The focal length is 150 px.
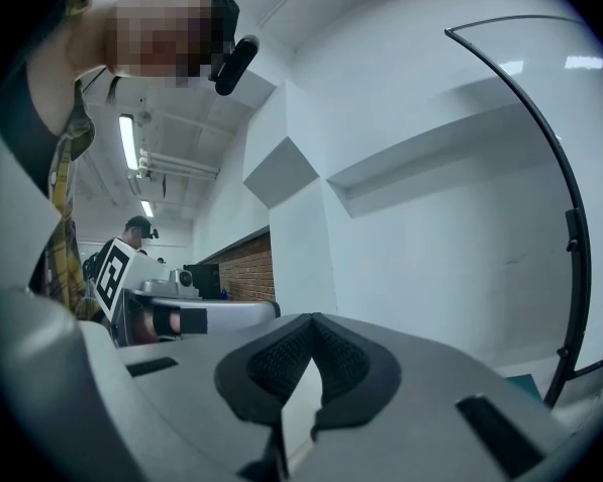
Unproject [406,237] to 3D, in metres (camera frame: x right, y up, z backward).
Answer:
(0.392, 0.010, -0.499)

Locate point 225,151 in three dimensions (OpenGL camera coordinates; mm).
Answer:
(-1298, 1514, -2232)

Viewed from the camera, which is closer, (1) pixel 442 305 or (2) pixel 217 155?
(1) pixel 442 305

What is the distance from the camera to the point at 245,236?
1241 millimetres

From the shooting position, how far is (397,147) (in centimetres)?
40.2

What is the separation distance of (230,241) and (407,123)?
161.5 cm

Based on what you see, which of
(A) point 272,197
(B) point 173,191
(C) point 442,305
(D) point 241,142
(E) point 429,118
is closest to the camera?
(E) point 429,118

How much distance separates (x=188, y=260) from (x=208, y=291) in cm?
338.2

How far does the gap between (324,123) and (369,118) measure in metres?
0.237

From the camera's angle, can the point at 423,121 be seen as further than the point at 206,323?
Yes

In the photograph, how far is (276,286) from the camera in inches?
30.04

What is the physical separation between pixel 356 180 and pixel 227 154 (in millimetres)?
2287

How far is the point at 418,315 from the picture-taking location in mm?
442

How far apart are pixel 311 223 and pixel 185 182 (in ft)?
11.307

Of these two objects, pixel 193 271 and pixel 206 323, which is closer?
pixel 206 323

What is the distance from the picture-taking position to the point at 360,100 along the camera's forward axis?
0.482 m

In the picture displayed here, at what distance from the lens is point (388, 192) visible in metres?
0.552

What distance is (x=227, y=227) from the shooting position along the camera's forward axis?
63.49 inches

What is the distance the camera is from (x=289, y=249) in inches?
27.65

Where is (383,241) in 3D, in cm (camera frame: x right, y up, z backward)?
(32.9, -0.1, -56.6)

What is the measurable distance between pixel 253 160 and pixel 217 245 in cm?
150.9

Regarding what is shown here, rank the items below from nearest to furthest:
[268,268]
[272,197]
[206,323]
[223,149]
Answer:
[206,323] < [272,197] < [268,268] < [223,149]

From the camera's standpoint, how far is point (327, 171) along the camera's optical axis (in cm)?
59.4
